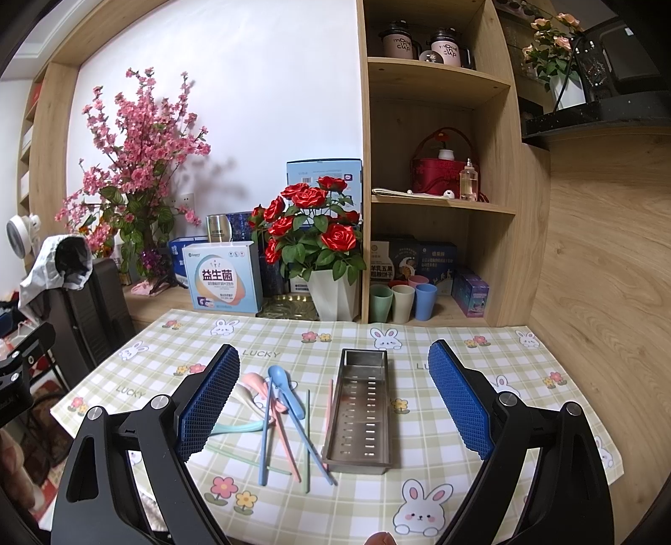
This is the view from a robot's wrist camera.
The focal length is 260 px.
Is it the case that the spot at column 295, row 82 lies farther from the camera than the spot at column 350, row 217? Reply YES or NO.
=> YES
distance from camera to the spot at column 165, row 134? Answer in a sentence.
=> The estimated depth of the spot at column 165, row 134 from the camera is 34.4 in.
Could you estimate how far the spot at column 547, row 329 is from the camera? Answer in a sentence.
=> The range from the camera to the spot at column 547, row 329 is 21.6 in.
